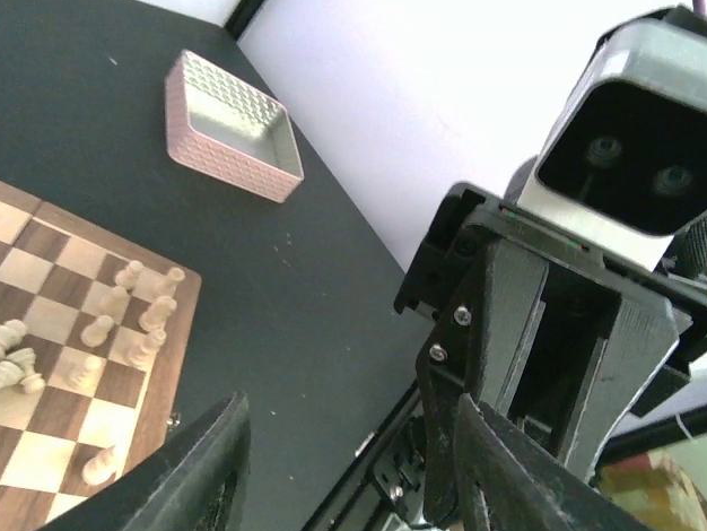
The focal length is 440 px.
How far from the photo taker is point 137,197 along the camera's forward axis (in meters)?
0.46

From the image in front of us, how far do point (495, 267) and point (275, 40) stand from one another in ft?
2.84

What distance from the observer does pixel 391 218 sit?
81.5cm

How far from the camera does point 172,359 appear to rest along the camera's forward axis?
0.36 m

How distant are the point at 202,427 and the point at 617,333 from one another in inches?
4.46

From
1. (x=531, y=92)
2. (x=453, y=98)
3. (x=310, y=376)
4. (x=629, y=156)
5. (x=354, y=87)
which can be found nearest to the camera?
(x=629, y=156)

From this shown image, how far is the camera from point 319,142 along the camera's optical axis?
85.4cm

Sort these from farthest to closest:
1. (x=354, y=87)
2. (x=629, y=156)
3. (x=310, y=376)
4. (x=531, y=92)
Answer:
(x=354, y=87), (x=531, y=92), (x=310, y=376), (x=629, y=156)

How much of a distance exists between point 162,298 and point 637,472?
342.0cm

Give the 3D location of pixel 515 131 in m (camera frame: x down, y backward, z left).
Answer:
(-0.209, -0.691, -0.253)

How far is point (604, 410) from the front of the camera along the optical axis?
4.46 inches

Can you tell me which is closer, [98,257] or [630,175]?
[630,175]

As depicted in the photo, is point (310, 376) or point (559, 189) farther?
point (310, 376)

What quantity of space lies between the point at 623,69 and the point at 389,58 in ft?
2.39

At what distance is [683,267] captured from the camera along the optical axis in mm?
230

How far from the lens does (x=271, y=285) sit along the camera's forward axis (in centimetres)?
52.6

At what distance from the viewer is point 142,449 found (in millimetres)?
305

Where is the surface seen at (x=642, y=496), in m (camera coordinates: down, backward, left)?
(1.484, -2.808, -1.854)

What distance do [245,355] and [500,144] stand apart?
516 millimetres

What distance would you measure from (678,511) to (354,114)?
330.2 centimetres

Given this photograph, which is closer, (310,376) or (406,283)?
(406,283)

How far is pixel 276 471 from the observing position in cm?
39.4

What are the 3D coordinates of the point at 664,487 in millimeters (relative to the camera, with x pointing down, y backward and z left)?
(1393, -2744, -1952)
